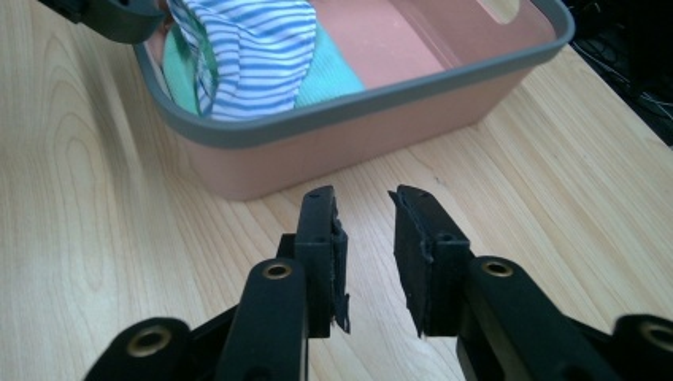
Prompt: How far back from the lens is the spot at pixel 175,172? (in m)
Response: About 0.227 m.

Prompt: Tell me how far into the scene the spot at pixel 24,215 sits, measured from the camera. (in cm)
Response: About 19.9 cm.

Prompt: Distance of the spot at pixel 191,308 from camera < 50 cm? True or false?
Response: True.

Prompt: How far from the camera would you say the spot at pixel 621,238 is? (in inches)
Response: About 10.6 in.

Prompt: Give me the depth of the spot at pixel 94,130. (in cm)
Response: About 23.0 cm.

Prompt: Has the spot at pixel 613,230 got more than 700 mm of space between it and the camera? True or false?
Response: False.

